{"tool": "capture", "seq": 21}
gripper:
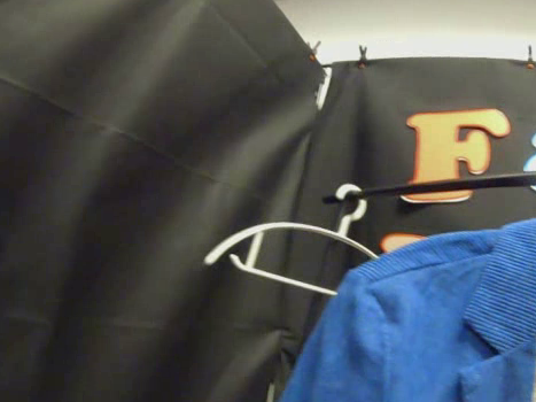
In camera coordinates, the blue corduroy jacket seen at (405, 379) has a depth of 0.21 metres.
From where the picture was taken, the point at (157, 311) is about 0.70 metres away.
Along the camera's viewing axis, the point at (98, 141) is 0.60 metres out.
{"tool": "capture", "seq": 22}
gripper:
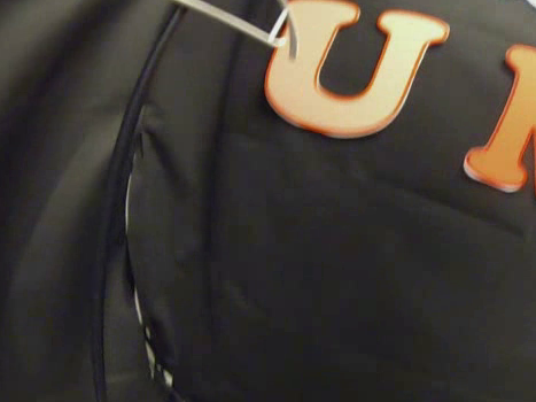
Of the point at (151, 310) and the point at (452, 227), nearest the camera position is the point at (452, 227).
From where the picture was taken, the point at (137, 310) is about 0.83 metres away.
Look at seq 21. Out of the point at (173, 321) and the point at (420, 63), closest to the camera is the point at (173, 321).
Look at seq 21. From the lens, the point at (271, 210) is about 1.03 metres away.
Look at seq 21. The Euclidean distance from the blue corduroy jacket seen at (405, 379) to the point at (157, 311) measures 0.59 metres.
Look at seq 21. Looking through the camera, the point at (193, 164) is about 0.79 metres away.
